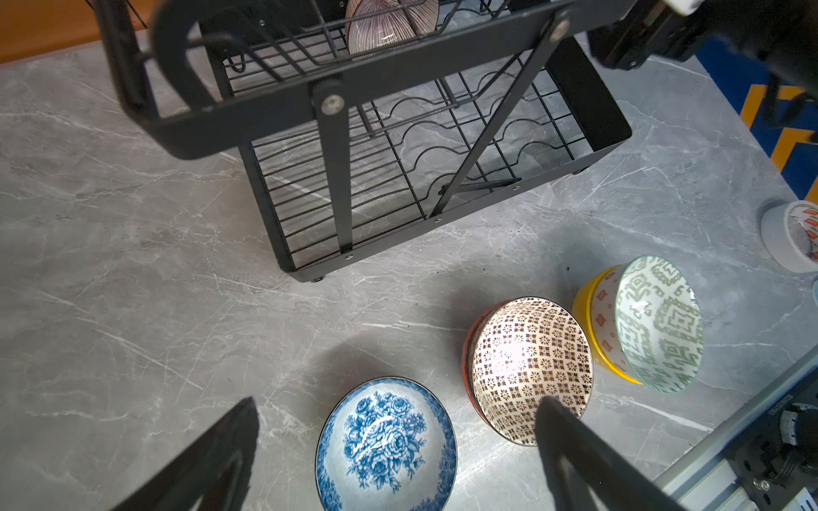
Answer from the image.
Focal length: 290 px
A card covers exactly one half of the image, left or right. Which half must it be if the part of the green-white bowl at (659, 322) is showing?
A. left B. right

A. left

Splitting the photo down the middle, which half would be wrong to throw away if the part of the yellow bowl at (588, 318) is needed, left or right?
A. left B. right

B. right

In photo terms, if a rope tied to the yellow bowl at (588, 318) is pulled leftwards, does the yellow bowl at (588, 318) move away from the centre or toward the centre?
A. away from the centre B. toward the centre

B. toward the centre

